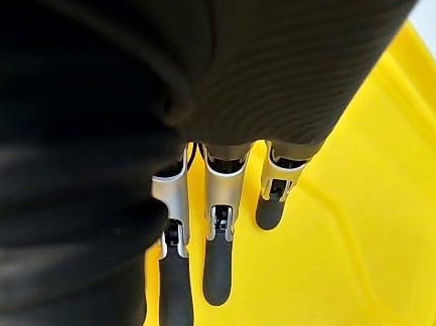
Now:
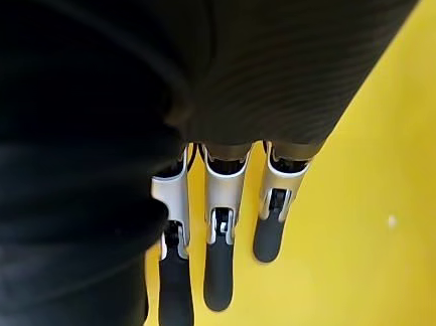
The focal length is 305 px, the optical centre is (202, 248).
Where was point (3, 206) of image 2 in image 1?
on the gripper
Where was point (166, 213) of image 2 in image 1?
on the gripper
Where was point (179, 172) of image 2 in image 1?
on the gripper
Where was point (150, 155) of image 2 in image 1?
on the gripper
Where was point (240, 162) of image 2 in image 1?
on the gripper
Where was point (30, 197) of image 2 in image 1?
on the gripper
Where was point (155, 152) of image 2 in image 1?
on the gripper
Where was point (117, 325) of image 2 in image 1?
on the gripper
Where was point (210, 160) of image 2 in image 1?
on the gripper
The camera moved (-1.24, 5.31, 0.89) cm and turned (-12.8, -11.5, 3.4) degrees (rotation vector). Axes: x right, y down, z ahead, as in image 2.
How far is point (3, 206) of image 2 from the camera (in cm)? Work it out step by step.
Match in image 1: it moves with the camera, so can't triangulate
Depth by eye ≈ 4.5 cm
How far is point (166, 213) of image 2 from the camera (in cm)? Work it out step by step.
Match in image 1: it moves with the camera, so can't triangulate
Depth by eye ≈ 6.6 cm
